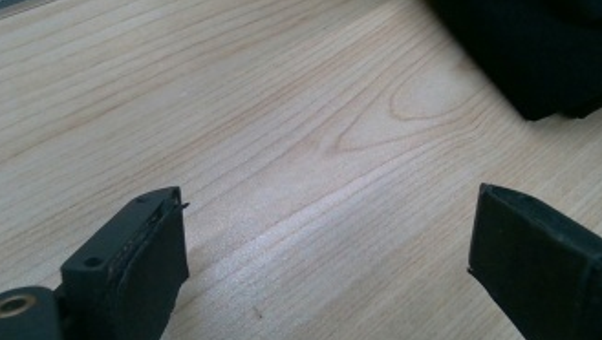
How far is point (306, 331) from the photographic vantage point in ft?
0.368

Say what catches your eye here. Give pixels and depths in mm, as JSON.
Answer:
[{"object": "cloth", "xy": [540, 50], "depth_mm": 159}]

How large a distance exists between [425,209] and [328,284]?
4.4 cm

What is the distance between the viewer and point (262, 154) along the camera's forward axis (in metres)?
0.138

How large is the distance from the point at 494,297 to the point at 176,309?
0.082m

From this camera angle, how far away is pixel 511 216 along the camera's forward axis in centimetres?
8.3

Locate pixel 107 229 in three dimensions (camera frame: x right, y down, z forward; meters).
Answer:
(-0.036, 0.011, 0.073)

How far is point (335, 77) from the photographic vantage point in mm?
159

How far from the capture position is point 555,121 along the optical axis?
0.537 ft

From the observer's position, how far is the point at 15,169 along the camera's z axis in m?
0.123

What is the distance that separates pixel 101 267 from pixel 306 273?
70 millimetres

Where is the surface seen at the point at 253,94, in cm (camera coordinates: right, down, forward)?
(-1.8, -2.8, 14.9)

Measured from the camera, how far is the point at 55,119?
0.133m

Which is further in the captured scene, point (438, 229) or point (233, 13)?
point (233, 13)

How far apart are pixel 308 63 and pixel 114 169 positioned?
0.083 meters

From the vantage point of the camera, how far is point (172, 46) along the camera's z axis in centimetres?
15.5

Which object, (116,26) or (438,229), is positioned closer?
(438,229)

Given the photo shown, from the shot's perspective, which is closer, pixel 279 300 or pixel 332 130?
pixel 279 300
